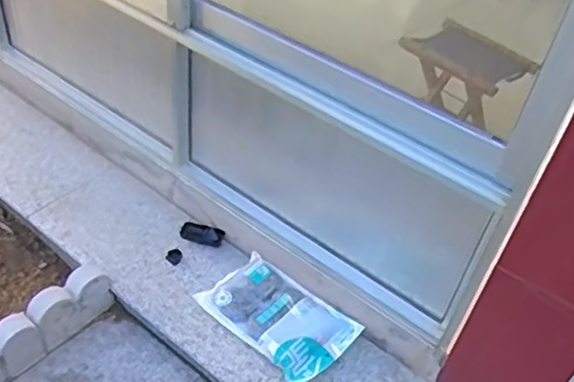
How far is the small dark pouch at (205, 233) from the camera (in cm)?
157.2
